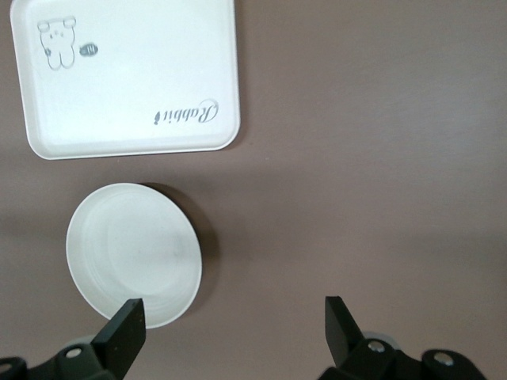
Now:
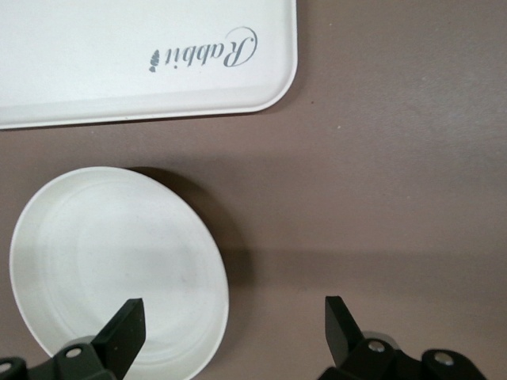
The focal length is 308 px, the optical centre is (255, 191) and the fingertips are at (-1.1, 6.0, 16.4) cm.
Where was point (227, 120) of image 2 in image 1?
[201, 154]
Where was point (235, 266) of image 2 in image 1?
[207, 245]
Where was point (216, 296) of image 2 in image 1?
[195, 265]
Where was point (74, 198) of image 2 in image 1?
[106, 202]
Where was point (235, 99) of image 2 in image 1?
[205, 142]
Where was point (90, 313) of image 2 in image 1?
[115, 278]
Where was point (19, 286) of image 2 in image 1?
[71, 260]
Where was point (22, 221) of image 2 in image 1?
[73, 218]
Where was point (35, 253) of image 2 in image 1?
[80, 239]
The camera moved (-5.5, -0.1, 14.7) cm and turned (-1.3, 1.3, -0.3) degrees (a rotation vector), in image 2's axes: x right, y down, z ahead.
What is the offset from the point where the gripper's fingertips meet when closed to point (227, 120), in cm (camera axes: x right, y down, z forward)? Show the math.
Match in image 1: (201, 154)
Lens distortion: small
Corrected for the turn = (201, 154) rotated by (1.3, -1.3, 0.3) degrees = (194, 146)
Parallax in x = 194 - 227 = -33 px
Pixels from centre = 194 - 255 = -61 px
Depth = (focal length * move right - pixels from centre * move ahead) / parallax = (308 * (-5.5) - (-61) * 14.7) / (-33) = (-1694 - (-896.7)) / (-33) = -797.3 / (-33) = 24.2 cm
Right of the camera = (x - centre x) * depth / focal length = (227 - 255) * 24.2 / 308 = -2.2 cm
Down from the camera = (y - centre y) * depth / focal length = (120 - 191) * 24.2 / 308 = -5.6 cm
Offset = (right, down, depth) - fingertips = (-2.2, -5.6, 24.2) - (-1.1, 6.0, 16.4) = (-1.1, -11.6, 7.8) cm
If I closed now, would that point be between the fingertips? no
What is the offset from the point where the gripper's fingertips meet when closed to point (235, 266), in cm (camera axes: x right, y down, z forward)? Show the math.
Match in image 1: (207, 245)
Lens distortion: small
Corrected for the turn = (207, 245) rotated by (1.3, -1.3, 0.3) degrees = (200, 238)
Parallax in x = 200 - 235 = -35 px
Pixels from centre = 200 - 255 = -55 px
Depth = (focal length * move right - pixels from centre * move ahead) / parallax = (308 * (-5.5) - (-55) * 14.7) / (-35) = (-1694 - (-808.5)) / (-35) = -885.5 / (-35) = 25.3 cm
Right of the camera = (x - centre x) * depth / focal length = (235 - 255) * 25.3 / 308 = -1.6 cm
Down from the camera = (y - centre y) * depth / focal length = (266 - 191) * 25.3 / 308 = 6.2 cm
Offset = (right, down, depth) - fingertips = (-1.6, 6.2, 25.3) - (-1.1, 6.0, 16.4) = (-0.5, 0.2, 8.9) cm
If I closed now, would that point be between the fingertips? no
